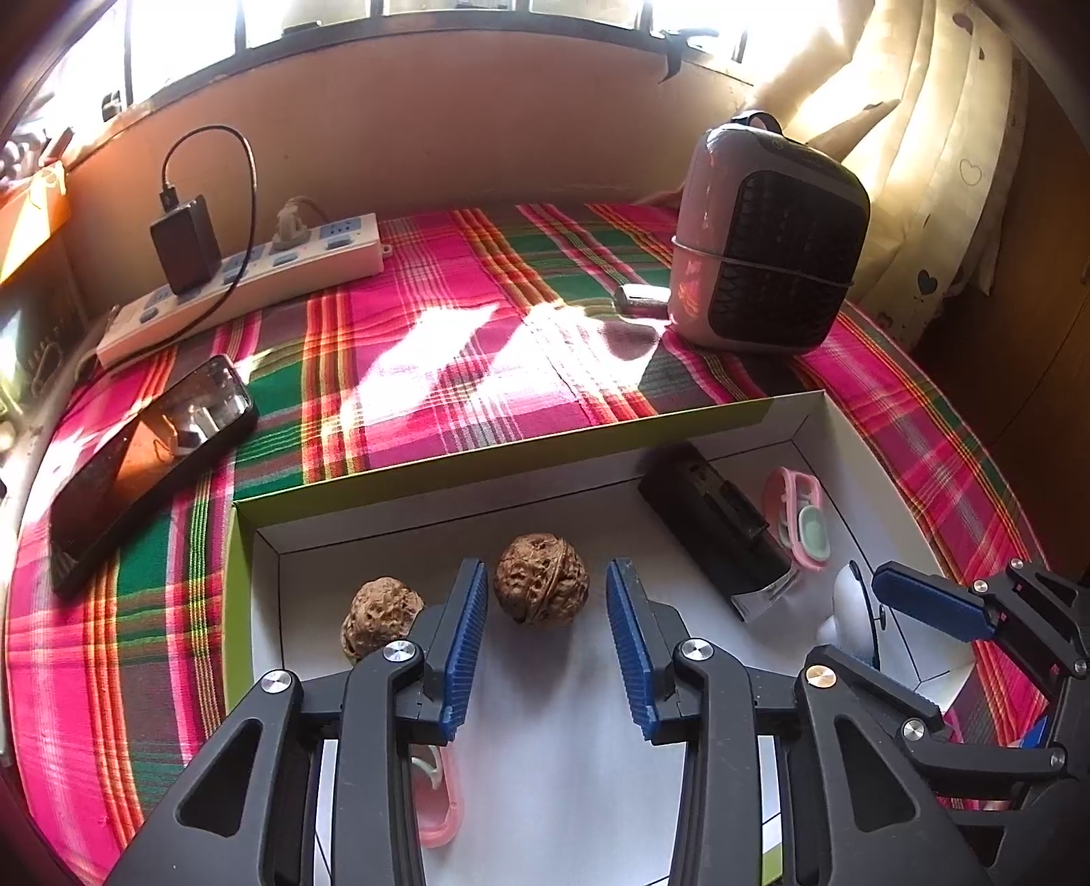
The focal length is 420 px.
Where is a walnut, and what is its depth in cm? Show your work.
Location: (539, 578)
Endpoints: (494, 580), (589, 576)
Size in pixels = sqrt((589 - 494)**2 + (580 - 576)**2) = 95 px
Actual size ~ 2.8 cm
Depth = focal length * actual size / size in pixels = 420 * 2.8 / 95 = 12.4 cm
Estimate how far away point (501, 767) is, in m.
0.099
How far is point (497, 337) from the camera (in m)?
0.216
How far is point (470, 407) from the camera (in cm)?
18.3
